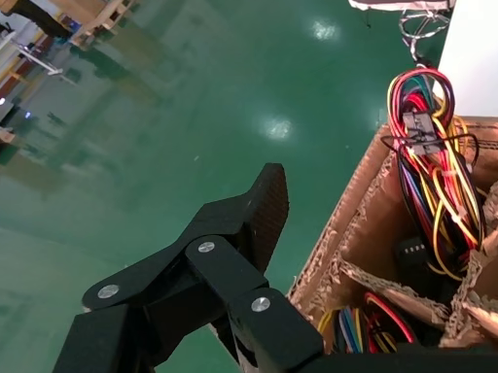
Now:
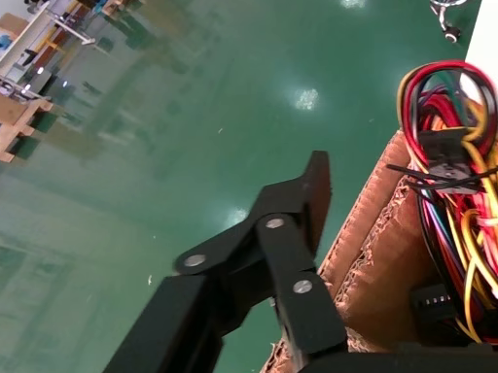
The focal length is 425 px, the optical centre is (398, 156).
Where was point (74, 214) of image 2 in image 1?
[34, 248]
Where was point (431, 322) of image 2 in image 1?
[408, 265]
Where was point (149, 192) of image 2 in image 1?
[117, 223]
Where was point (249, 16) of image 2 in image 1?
[224, 47]
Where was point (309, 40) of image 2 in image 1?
[285, 71]
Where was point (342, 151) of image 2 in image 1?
[318, 176]
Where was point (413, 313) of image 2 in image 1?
[395, 260]
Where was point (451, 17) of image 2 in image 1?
[422, 49]
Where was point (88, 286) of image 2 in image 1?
[48, 323]
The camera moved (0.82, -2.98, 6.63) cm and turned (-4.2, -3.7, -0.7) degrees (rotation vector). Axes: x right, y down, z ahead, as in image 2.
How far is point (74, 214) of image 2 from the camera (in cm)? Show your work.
In image 1: (34, 248)
Lens distortion: too large to triangulate
Estimated depth: about 294.8 cm
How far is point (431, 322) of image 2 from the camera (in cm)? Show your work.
In image 1: (408, 265)
Lens distortion: small
Corrected for the turn = (408, 265) rotated by (4.2, 3.7, 0.7) degrees = (434, 233)
Shift in y = 233 - 322 = -89 px
Pixels from centre = 233 - 156 = 77 px
Depth = (focal length * move down - pixels from centre * move ahead) / shift = (425 * (-2.98) - 77 * 6.63) / (-89) = (-1266.5 - 510.51) / (-89) = -1777.01 / (-89) = 20.0 cm
